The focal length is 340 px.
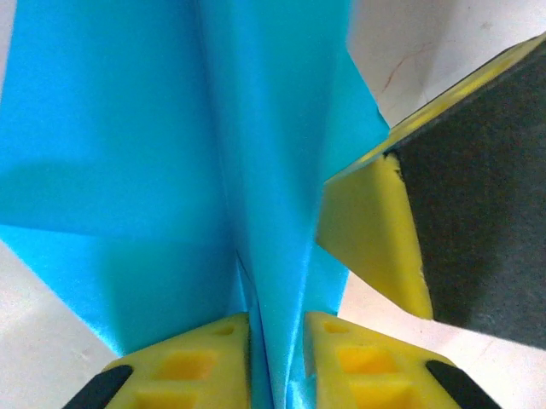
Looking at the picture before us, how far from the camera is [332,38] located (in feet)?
0.32

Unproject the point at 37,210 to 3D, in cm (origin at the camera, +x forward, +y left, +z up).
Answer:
(7.4, 5.2, -0.2)

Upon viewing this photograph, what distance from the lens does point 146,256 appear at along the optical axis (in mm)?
85

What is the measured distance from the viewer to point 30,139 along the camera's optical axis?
71mm

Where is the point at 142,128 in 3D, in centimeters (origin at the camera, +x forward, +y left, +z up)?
(7.9, 3.1, 1.8)

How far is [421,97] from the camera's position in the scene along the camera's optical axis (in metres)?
0.12

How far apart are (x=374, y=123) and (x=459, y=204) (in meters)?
0.06

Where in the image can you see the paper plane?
(171, 128)

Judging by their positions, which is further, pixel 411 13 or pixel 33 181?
pixel 411 13

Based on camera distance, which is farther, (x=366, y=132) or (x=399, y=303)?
(x=366, y=132)

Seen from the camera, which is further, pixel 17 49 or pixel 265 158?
pixel 265 158

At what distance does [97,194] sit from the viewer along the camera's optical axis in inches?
3.08

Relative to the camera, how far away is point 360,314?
0.12 meters

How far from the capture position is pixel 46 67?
0.07 m

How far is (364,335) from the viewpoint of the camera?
75mm

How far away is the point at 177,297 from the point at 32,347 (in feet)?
0.11

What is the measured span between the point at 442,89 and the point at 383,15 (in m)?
0.04

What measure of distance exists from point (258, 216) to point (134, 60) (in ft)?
0.16
